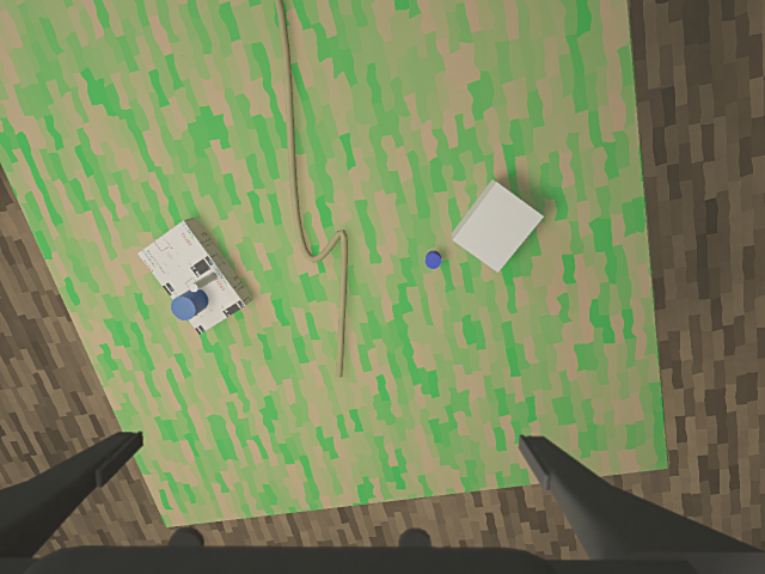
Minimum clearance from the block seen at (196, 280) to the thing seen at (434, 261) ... 18.1 cm
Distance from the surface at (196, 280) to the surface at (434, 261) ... 23.2 cm
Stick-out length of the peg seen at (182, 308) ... 2.6 cm
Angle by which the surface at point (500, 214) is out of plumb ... 90 degrees
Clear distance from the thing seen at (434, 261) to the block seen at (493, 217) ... 2.1 cm
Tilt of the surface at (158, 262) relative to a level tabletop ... 0 degrees
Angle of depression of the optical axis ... 72 degrees
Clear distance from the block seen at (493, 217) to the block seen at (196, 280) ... 21.1 cm
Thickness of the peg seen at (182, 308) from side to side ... 2.4 cm
